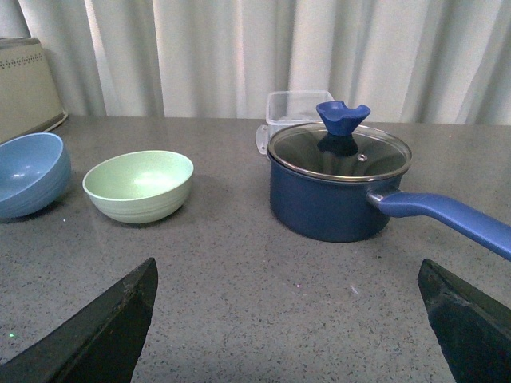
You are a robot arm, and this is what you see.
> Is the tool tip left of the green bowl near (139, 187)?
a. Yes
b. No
b
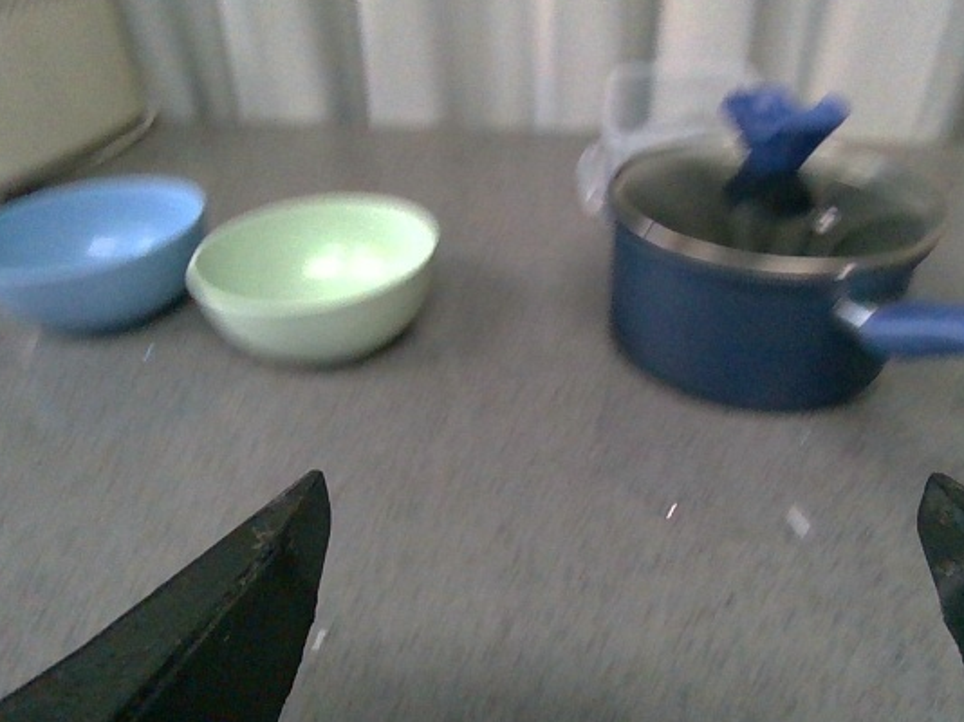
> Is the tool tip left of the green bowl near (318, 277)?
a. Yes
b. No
b
